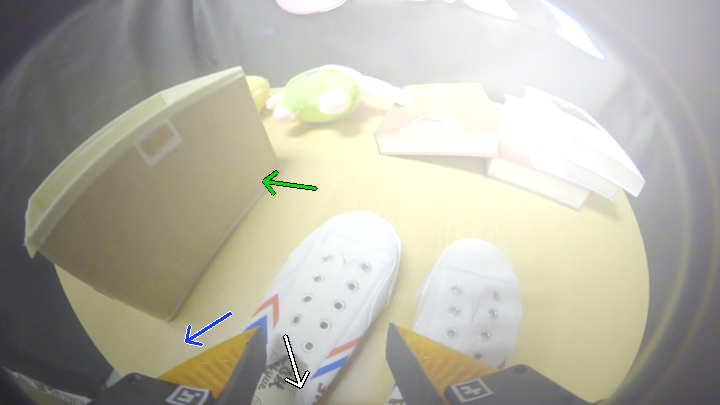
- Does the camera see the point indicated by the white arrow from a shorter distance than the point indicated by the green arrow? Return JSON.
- {"estimate": true}
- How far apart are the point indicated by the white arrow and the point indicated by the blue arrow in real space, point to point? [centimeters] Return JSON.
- {"estimate_cm": 14}
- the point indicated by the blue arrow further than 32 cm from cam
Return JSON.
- {"estimate": false}
